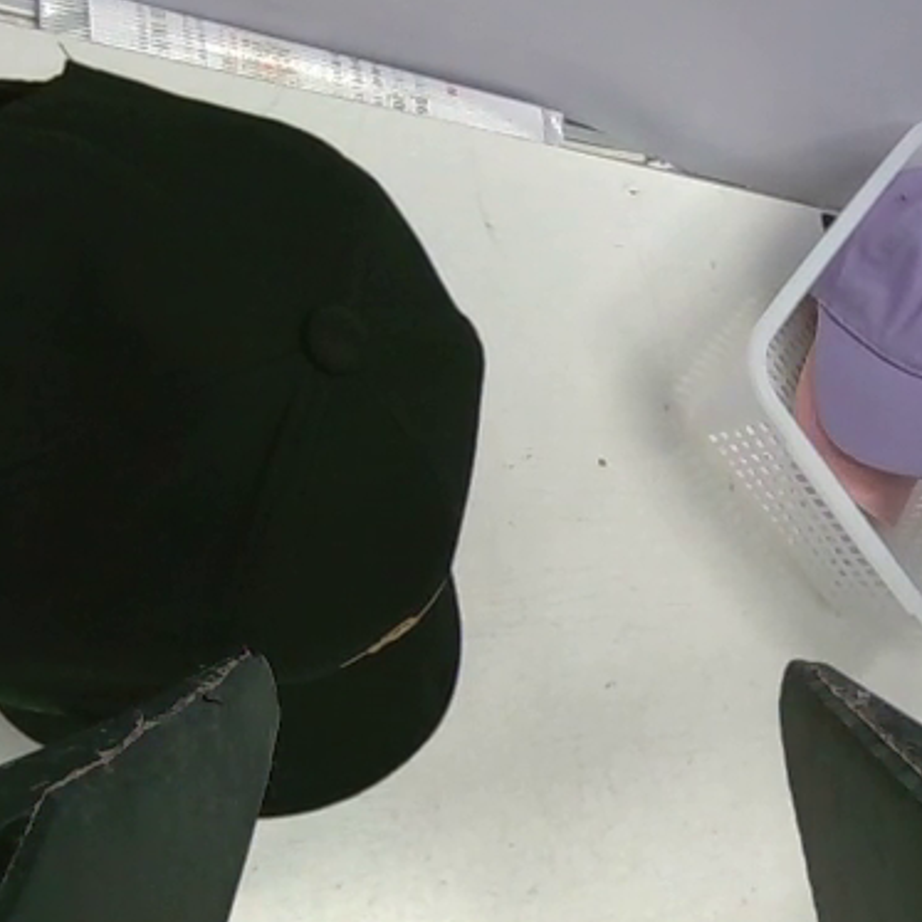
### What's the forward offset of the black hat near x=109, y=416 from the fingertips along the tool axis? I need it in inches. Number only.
3.2

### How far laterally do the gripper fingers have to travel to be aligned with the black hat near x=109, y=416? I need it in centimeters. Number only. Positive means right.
-9.6

